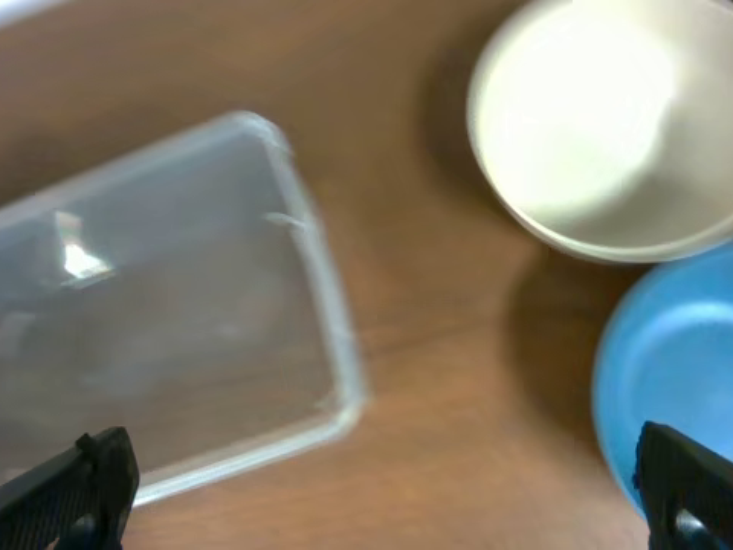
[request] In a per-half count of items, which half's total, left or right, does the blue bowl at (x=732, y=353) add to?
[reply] right
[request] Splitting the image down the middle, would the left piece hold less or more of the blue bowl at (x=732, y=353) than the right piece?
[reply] less
